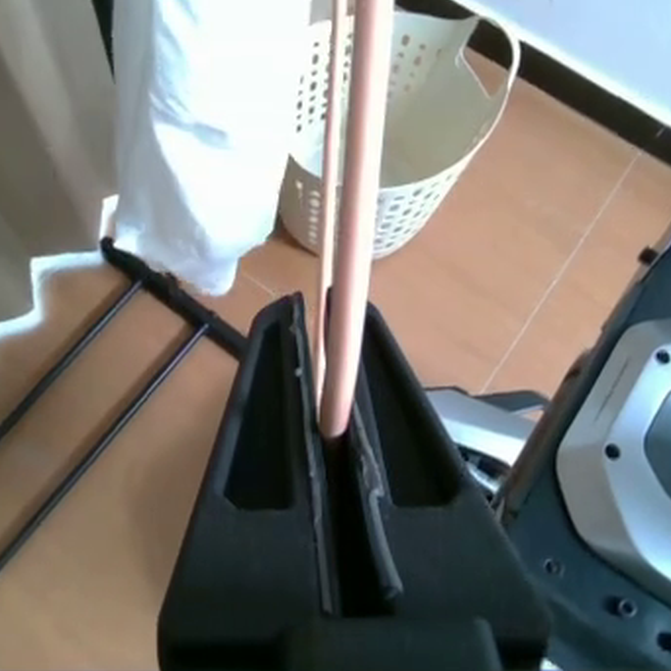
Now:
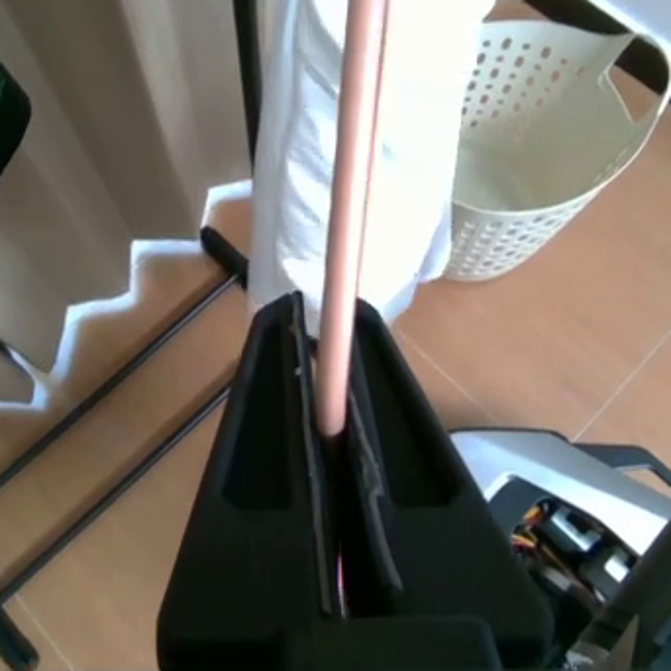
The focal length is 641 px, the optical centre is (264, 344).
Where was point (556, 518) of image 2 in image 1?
[469, 468]
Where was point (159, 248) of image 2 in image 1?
[61, 263]
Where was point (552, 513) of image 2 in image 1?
[465, 463]
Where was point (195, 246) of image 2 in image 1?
[96, 257]
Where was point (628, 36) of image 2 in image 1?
[474, 19]
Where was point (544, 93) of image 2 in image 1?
[410, 78]
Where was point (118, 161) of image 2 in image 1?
[4, 177]
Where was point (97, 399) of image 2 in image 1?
[13, 420]
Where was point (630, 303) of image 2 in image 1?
[512, 264]
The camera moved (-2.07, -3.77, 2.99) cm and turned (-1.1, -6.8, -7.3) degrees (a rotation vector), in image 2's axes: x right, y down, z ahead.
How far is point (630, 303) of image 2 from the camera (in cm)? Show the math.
In image 1: (512, 264)
Lens distortion: small
Corrected for the turn = (512, 264) rotated by (1.1, 6.8, 7.3) degrees = (614, 286)
Disparity in y = 286 - 303 = -17 px
Pixels from centre = 286 - 344 = -58 px
Depth = (focal length · move down - pixels from centre · move ahead) / disparity = (641 · (-3.77) - (-58) · 2.99) / (-17) = (-2416.57 - (-173.42)) / (-17) = -2243.15 / (-17) = 132.0 cm
